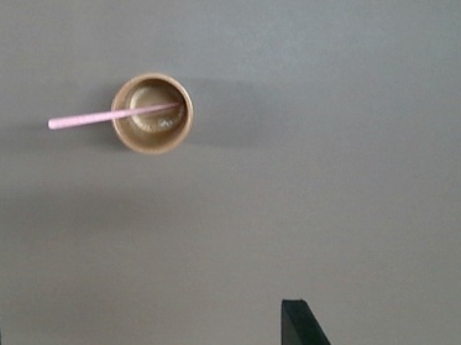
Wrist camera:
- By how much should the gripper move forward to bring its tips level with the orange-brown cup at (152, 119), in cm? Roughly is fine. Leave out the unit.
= 43
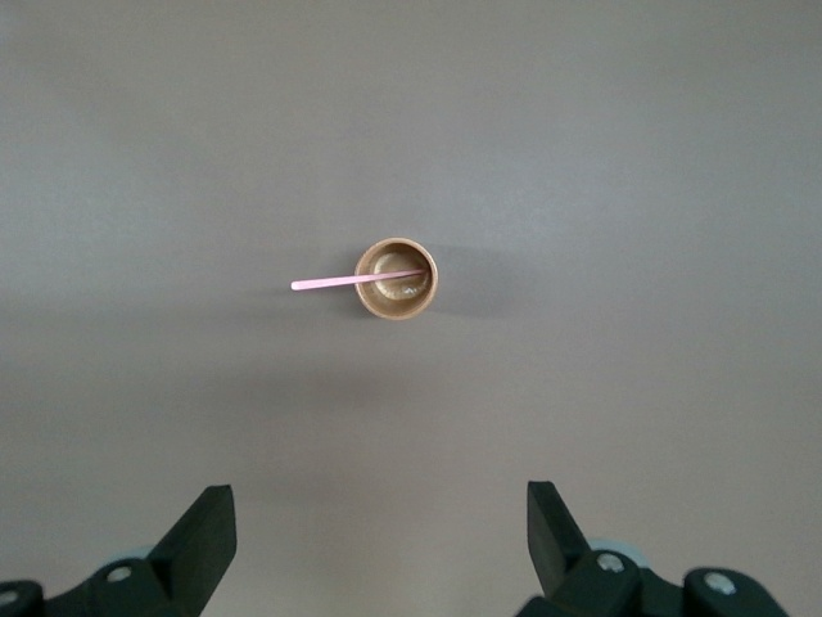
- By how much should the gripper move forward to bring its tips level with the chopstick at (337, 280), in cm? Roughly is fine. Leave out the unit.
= 41
